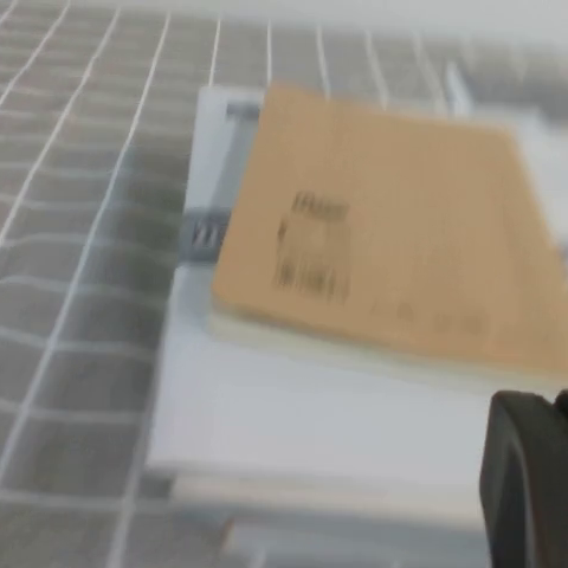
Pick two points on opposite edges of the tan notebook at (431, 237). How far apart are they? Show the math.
Actual size ≈ 14.1 cm
Opposite edges: (238, 199), (561, 263)
Size in pixels = √((561 − 238)² + (263 − 199)²) = 329 px
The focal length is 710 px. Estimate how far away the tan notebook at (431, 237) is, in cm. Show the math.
Distance = focal length × actual size ÷ size in pixels = 710 × 14.1 ÷ 329 = 30.4 cm
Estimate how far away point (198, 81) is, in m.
0.583
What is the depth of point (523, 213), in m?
0.339
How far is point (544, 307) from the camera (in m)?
0.283
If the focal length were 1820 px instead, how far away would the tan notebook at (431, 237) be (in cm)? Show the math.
Distance = focal length × actual size ÷ size in pixels = 1820 × 14.1 ÷ 329 = 78.0 cm
